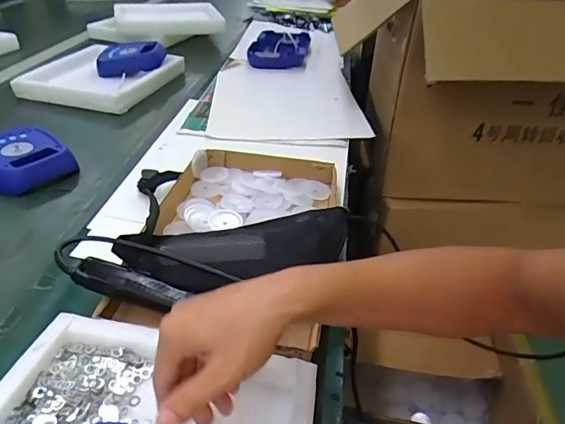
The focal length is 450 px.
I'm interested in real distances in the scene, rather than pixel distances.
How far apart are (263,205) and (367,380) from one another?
598 millimetres

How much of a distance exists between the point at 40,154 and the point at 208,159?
0.29 metres

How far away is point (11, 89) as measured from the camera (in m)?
1.05

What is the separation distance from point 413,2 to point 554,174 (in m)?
0.57

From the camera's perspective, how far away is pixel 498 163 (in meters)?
1.14

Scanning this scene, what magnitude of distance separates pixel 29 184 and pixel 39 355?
1.349ft

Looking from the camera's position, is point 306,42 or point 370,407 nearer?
point 370,407

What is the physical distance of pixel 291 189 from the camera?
29.47 inches

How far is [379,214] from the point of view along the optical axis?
1212 mm

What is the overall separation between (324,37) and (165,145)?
0.83m

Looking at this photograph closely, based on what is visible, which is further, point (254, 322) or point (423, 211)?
point (423, 211)

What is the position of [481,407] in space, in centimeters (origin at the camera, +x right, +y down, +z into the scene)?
(46.3, 45.3, 103.5)

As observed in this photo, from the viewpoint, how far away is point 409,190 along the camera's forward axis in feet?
3.87

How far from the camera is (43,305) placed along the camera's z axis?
0.56m

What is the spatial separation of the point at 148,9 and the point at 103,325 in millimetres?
1278

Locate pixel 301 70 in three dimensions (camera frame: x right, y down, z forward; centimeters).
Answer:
(5.5, -40.4, 127.6)

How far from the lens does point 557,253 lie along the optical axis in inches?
16.08

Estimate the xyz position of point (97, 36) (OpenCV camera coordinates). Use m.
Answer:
(-0.596, -0.566, 1.438)

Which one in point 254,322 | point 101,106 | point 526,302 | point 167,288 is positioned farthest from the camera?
point 101,106

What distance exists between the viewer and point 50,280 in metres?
0.59

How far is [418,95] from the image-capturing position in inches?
36.75

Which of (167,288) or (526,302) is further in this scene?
(167,288)

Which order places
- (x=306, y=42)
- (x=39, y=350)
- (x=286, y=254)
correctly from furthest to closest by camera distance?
(x=306, y=42), (x=286, y=254), (x=39, y=350)
